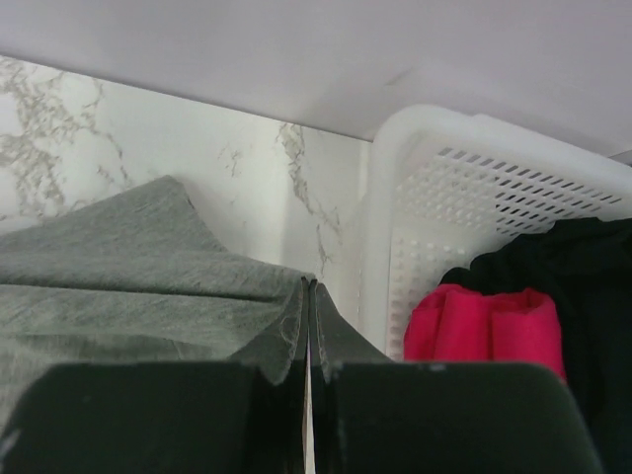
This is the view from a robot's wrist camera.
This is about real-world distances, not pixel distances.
Please give distance of the point at (39, 341) from the point at (72, 154). Answer in a sentence.
It's about 107 mm.
The point at (355, 77) and the point at (167, 64): distance? Tell me briefly.
Around 109 mm, point to point.
What is the distance between the camera and the point at (227, 102)? Answer in a sentence.
Its depth is about 260 mm.
How far does the point at (498, 62) lie from the point of view of this shot? Tell me briefly.
Roughly 201 mm.
How far apart, point to point, are the point at (374, 81) and the point at (498, 62)? Answer in a sentence.
I get 66 mm.
